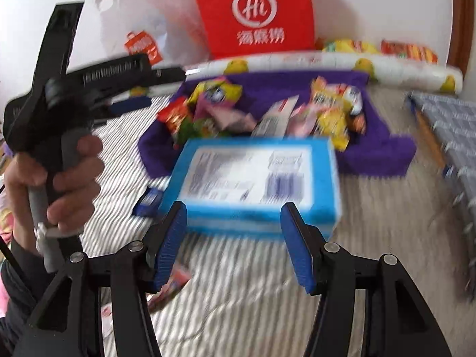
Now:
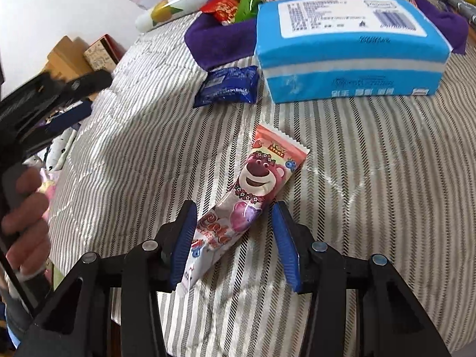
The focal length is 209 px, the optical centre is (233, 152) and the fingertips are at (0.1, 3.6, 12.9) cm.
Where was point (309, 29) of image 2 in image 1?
[197, 198]
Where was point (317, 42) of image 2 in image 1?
[199, 212]
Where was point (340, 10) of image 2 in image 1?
[238, 171]
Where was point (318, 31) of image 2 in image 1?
[202, 202]
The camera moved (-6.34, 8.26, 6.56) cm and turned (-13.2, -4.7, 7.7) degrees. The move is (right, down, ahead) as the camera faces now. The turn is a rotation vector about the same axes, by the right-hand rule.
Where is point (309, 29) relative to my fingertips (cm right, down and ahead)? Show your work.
In image 1: (197, 198)
Lens distortion: too large to triangulate
Depth ≈ 11.6 cm
Right of the camera ≈ 5.0 cm
Down from the camera ≈ -8.2 cm
Offset = (right, down, depth) - fingertips = (5.0, -8.2, 11.6) - (0.1, 3.6, 12.9) = (4.9, -11.8, -1.3) cm
If I closed now, would that point be between the fingertips? no
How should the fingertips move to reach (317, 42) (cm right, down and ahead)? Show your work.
In image 1: (199, 212)
Lens distortion: too large to triangulate
Depth ≈ 11.2 cm
Right of the camera ≈ 5.3 cm
Down from the camera ≈ -7.0 cm
Offset = (right, down, depth) - fingertips = (5.3, -7.0, 11.2) - (0.1, 3.6, 12.9) = (5.2, -10.6, -1.7) cm
If I closed now, would that point be between the fingertips? no
